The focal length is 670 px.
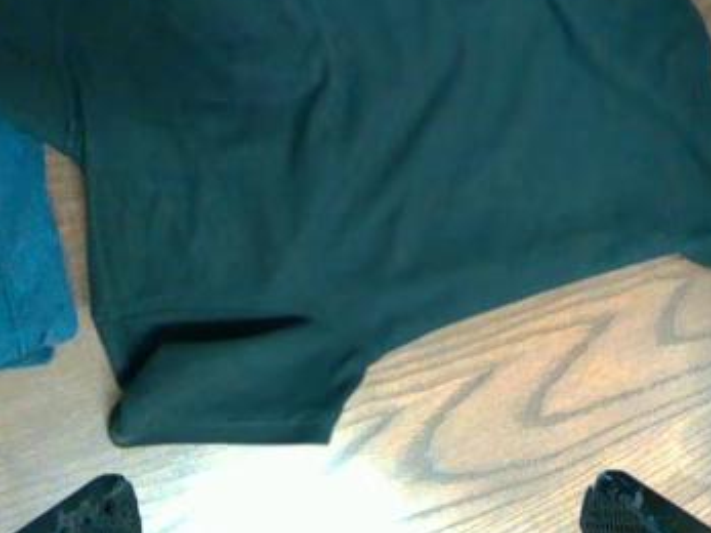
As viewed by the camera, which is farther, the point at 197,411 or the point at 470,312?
the point at 470,312

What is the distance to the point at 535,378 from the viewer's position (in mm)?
505

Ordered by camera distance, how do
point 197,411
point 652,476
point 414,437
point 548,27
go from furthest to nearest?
point 548,27 → point 652,476 → point 414,437 → point 197,411

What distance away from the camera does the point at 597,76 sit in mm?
564

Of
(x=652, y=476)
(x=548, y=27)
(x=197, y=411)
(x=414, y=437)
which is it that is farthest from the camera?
(x=548, y=27)

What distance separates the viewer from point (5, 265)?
0.355m

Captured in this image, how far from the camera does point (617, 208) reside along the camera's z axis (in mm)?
546

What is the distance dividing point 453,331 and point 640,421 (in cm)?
17.2

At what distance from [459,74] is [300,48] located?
0.422ft

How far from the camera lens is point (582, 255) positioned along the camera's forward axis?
0.528 m

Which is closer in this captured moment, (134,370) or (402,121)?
(134,370)

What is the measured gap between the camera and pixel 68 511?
78 mm

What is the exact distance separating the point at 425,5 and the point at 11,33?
30.1 cm

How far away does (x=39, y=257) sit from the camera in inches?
14.46

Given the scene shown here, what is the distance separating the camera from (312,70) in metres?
0.497

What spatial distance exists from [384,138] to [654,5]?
0.293m

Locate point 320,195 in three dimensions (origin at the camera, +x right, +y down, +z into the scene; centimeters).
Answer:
(-2.5, -5.1, 48.1)

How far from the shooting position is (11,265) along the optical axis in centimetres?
35.6

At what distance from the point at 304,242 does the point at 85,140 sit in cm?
15.9

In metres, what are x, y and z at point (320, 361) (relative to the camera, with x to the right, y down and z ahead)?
(-0.024, 0.066, 0.462)

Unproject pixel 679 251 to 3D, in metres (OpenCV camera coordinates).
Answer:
(0.271, -0.013, 0.553)

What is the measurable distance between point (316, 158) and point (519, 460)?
26.8 centimetres
